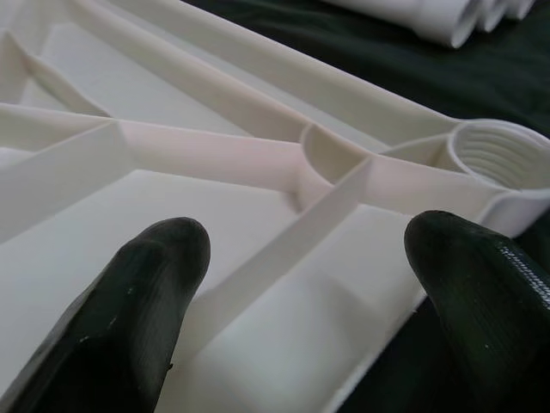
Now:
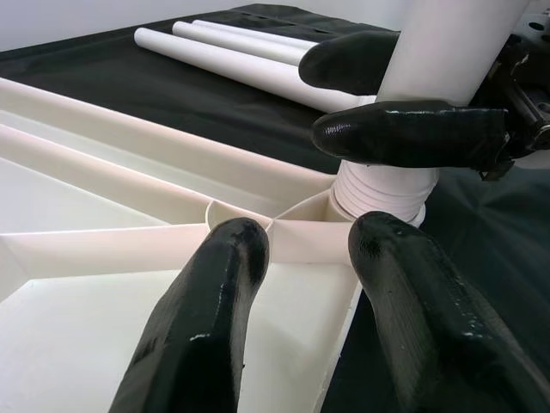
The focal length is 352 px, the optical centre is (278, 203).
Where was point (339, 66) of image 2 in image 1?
out of view
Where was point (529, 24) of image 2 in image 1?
out of view
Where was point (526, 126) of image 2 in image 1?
out of view
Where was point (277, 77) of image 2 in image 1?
out of view
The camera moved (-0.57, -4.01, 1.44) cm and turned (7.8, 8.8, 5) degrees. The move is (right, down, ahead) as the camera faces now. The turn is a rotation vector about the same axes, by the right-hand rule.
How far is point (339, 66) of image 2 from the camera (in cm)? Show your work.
Same point in image 1: out of view, so can't triangulate
Estimated depth ≈ 19.1 cm
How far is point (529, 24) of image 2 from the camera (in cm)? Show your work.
Same point in image 1: out of view, so can't triangulate
Estimated depth ≈ 14.9 cm
